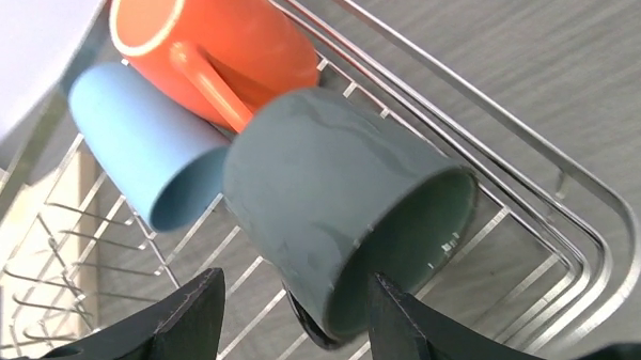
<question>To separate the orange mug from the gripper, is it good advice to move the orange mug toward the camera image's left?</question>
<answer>yes</answer>
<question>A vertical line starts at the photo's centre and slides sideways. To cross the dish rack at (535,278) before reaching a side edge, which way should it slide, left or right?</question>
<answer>right</answer>
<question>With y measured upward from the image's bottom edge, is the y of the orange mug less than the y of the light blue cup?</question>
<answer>no</answer>
